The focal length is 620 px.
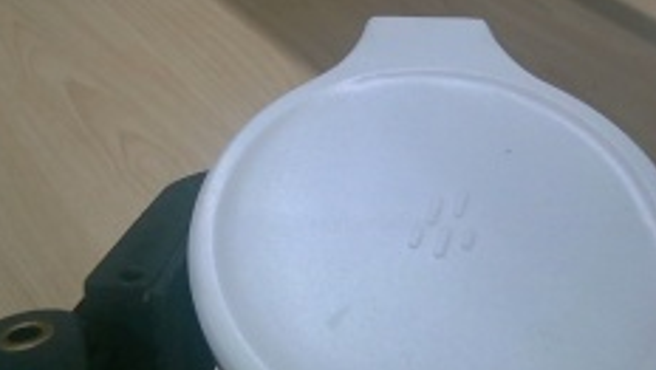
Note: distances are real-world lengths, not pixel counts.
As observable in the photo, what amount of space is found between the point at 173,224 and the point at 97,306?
0.018 meters

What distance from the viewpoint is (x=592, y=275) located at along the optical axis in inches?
3.02

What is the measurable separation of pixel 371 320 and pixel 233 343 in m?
0.016

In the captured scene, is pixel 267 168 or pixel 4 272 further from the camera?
pixel 4 272

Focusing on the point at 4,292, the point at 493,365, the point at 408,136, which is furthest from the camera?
the point at 4,292

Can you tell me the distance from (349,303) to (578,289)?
0.029 m

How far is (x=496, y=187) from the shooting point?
0.281 ft

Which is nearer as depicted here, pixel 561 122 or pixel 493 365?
pixel 493 365

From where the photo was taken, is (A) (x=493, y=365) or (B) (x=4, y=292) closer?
(A) (x=493, y=365)

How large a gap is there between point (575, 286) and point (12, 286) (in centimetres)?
30.4

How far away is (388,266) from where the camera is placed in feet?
0.259

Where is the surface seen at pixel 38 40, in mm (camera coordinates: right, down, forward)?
(-208, -104, 452)

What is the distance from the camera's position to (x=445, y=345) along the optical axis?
0.072 meters

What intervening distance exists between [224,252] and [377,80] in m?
0.040

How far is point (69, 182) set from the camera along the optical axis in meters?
0.361

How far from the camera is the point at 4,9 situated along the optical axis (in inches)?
18.83

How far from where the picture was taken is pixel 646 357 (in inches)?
2.73

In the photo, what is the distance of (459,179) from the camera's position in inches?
3.42

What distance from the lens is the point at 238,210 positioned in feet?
0.275

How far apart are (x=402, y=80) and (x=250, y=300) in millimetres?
46

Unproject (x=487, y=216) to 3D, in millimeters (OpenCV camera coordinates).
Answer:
(22, 4, 83)

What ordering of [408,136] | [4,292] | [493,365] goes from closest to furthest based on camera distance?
[493,365] < [408,136] < [4,292]

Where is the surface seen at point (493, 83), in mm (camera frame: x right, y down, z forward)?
(27, -17, 99)
